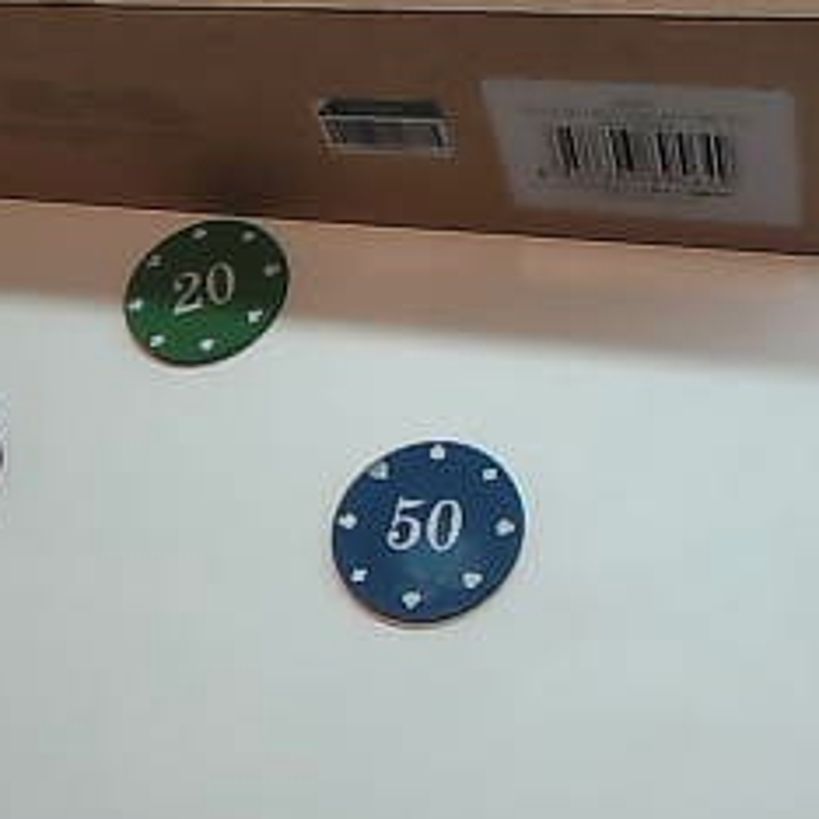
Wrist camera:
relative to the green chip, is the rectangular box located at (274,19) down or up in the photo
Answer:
Up.
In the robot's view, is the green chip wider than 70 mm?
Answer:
No.
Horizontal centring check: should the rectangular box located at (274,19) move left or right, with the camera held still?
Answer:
Right.
